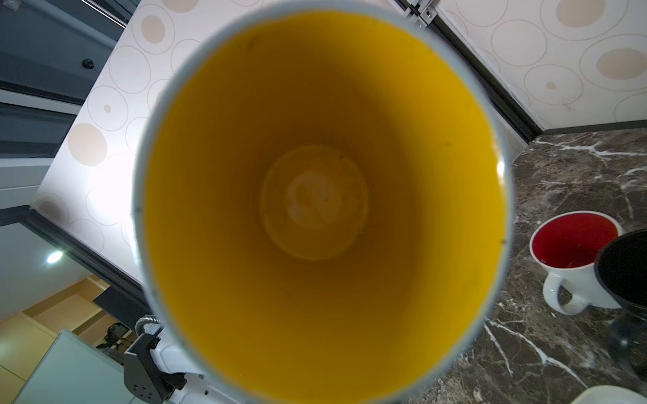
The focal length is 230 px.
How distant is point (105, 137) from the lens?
0.60 m

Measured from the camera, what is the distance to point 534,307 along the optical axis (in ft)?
1.11

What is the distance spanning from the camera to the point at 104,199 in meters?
0.63

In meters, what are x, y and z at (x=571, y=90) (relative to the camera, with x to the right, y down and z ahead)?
(0.498, -0.206, 0.453)

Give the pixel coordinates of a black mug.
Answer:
[626, 273]

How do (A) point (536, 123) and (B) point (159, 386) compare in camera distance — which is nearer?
(B) point (159, 386)

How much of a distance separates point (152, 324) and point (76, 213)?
574 mm

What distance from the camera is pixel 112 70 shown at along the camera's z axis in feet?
1.87

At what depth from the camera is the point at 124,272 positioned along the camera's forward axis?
67.0cm

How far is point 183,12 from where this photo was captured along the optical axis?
1.807ft

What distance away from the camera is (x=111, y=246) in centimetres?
65.6

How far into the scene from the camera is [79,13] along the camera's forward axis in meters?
1.53

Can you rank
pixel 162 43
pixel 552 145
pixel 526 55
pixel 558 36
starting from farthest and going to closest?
pixel 162 43, pixel 552 145, pixel 526 55, pixel 558 36

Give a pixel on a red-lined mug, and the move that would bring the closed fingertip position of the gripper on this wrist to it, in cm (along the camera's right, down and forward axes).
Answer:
[574,251], offset (35.5, 1.8, 22.3)

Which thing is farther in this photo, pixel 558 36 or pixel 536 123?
pixel 536 123

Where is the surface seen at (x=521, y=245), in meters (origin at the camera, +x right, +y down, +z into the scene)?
(0.364, 0.078, 0.415)

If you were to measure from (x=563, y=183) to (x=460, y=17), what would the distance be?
393 millimetres

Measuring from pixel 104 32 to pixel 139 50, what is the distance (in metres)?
1.86

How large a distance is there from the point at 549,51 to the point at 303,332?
639 mm
